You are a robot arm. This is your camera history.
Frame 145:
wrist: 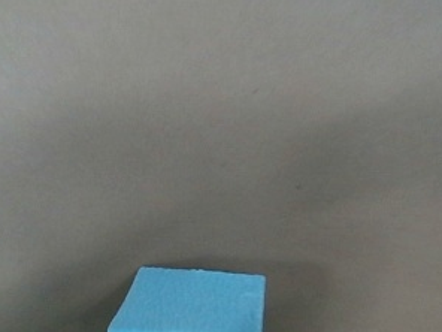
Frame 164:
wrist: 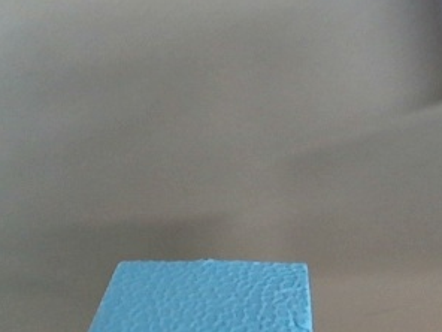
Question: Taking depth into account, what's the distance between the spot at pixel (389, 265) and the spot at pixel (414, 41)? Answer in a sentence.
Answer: Going straight from the spot at pixel (389, 265) to the spot at pixel (414, 41) covers 109 mm.

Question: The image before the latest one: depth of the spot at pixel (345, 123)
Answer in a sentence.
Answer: The z-distance from the camera to the spot at pixel (345, 123) is 244 mm.

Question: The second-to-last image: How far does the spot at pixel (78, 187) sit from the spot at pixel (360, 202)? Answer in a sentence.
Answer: Taking depth into account, the spot at pixel (360, 202) and the spot at pixel (78, 187) are 126 mm apart.

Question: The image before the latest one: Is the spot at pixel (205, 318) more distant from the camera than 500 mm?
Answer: no

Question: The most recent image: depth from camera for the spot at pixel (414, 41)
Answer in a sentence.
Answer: The spot at pixel (414, 41) has a depth from the camera of 243 mm.

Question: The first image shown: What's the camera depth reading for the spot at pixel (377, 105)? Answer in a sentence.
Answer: The camera sees the spot at pixel (377, 105) at a depth of 241 mm.

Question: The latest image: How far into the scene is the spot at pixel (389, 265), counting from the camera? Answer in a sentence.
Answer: The camera depth at the spot at pixel (389, 265) is 281 mm.

